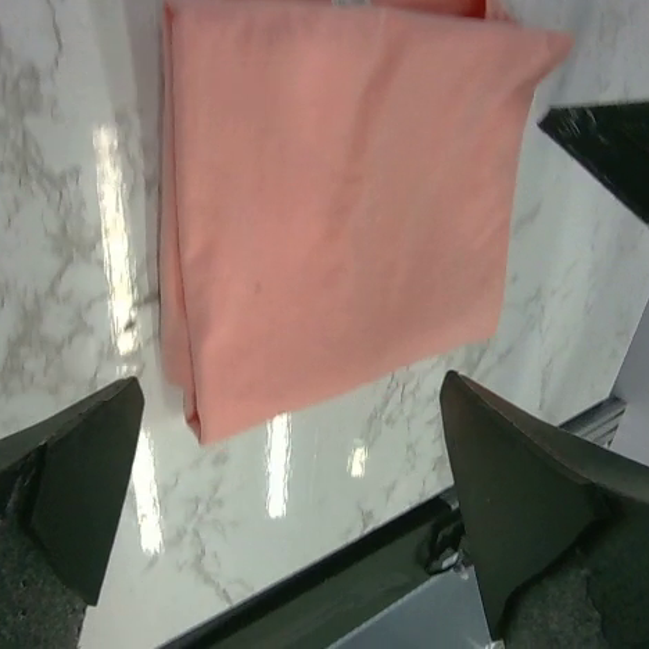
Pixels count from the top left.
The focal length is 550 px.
How much farther forward along the approach axis is the cloth at (344,139) than the fingertips, in millimetres? Reply in plain English.
=> The cloth at (344,139): 168 millimetres.
Compute the lateral displacement of the cloth at (344,139) from the center of the fingertips. (Unit: millimetres) Reply in plain English.
=> Should be 27 millimetres right.
